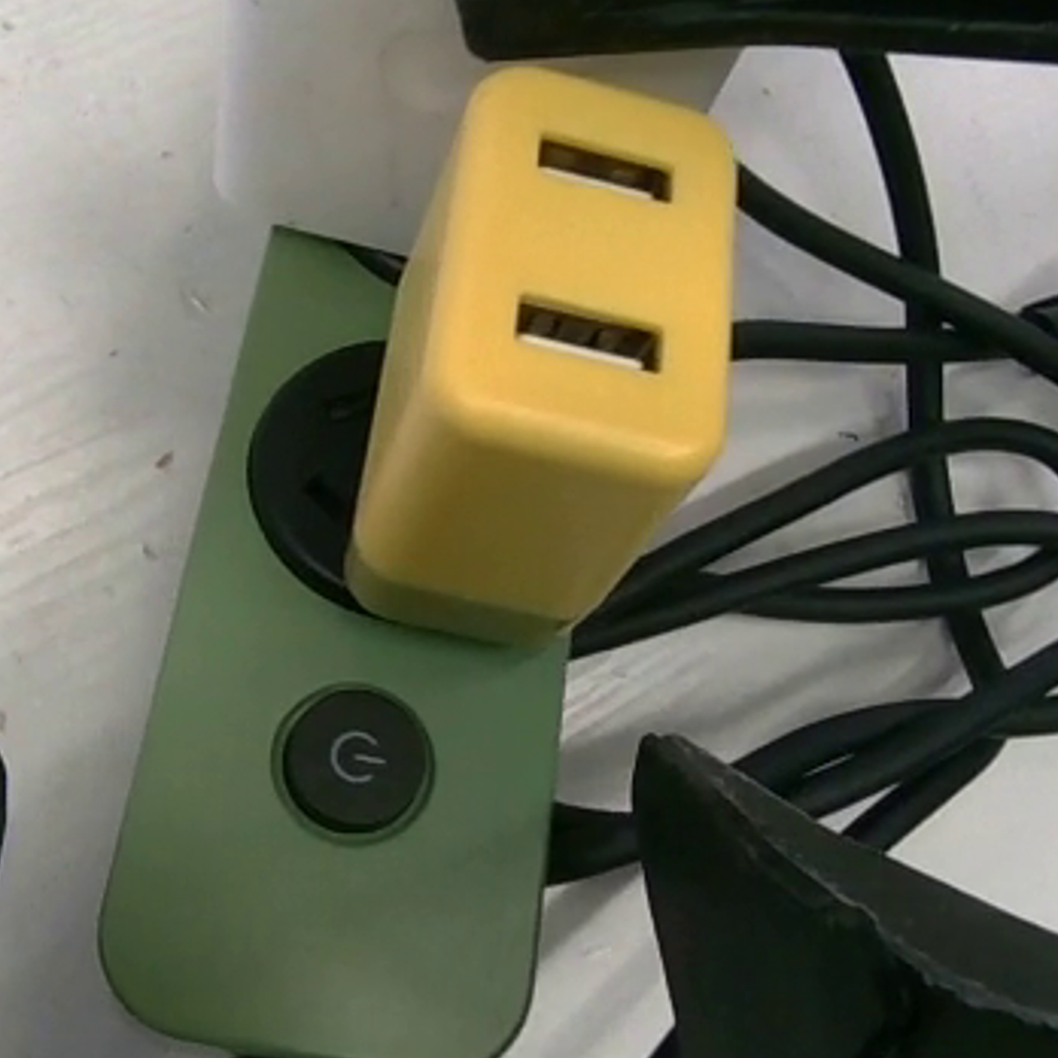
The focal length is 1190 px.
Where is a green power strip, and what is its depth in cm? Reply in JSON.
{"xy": [323, 901], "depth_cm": 12.0}
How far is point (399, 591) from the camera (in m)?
0.119
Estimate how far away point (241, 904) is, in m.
0.119
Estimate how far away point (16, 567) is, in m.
0.187
